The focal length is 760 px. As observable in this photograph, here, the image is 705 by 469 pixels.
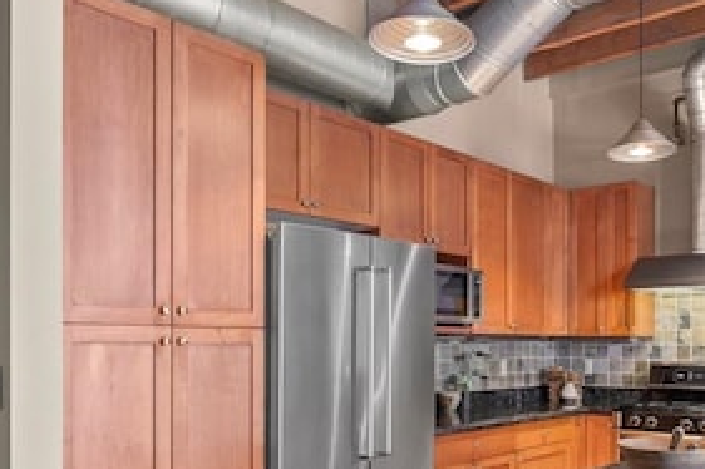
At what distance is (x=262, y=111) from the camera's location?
3.12 meters

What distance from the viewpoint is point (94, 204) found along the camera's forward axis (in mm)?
2585

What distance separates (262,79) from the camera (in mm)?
3138

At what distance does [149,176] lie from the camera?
272cm

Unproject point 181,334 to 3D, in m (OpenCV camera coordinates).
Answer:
(-0.57, 0.36, 2.72)

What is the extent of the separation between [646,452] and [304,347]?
167 centimetres

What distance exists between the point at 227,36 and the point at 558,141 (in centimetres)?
315

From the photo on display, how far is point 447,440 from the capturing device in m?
3.63

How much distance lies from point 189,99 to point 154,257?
0.58m

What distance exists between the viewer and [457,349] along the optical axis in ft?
15.7

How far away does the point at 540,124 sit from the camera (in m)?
5.67

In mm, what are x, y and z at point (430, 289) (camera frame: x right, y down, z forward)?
(377, 266, 3573)

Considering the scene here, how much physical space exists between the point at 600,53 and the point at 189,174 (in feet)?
9.63

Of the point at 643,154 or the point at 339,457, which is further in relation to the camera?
the point at 643,154

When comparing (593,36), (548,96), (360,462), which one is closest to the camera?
(360,462)

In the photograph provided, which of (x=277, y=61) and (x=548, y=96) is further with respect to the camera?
(x=548, y=96)

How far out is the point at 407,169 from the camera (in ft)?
13.5

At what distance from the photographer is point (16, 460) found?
7.02 ft

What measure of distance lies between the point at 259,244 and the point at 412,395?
0.98 meters

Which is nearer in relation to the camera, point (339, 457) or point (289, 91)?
point (339, 457)

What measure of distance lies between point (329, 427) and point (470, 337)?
192cm

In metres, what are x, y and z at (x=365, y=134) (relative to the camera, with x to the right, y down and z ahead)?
(0.08, -0.47, 3.86)

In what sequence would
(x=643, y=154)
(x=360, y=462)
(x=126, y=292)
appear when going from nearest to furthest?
1. (x=126, y=292)
2. (x=360, y=462)
3. (x=643, y=154)
